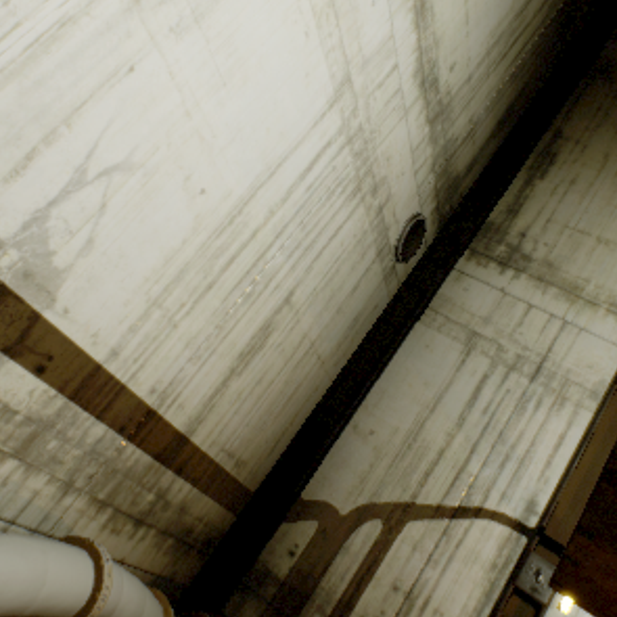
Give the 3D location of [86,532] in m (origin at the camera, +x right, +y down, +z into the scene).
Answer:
(-2.12, 2.13, 6.84)

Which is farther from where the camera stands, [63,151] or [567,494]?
[567,494]

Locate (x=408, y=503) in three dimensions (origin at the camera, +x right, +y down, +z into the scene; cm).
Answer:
(138, 258, 927)

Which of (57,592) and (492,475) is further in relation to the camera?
(492,475)

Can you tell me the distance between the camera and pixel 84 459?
20.6ft

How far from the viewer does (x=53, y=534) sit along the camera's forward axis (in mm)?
6429

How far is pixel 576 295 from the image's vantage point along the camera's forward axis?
396 inches

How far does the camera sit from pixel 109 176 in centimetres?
496

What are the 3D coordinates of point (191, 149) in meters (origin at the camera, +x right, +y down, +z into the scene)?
(-0.96, -1.33, 5.49)

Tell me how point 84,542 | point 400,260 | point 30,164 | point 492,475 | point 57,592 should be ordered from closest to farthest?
point 30,164 → point 57,592 → point 84,542 → point 492,475 → point 400,260

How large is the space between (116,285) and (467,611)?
6.03 m

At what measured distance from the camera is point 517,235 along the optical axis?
10.8 m

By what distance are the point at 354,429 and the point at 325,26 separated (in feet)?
19.2

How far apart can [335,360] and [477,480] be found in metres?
2.54

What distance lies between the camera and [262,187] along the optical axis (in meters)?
6.50

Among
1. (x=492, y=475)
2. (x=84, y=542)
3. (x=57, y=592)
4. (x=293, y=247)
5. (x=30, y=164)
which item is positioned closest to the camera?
(x=30, y=164)

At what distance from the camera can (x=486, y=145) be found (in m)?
10.9

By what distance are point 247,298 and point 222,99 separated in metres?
2.36

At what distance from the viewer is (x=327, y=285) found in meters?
8.56

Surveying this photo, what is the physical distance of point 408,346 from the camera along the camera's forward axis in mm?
10337

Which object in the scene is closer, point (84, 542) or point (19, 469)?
point (84, 542)

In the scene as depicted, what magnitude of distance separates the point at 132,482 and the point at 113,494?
228mm

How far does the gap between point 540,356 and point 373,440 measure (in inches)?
108
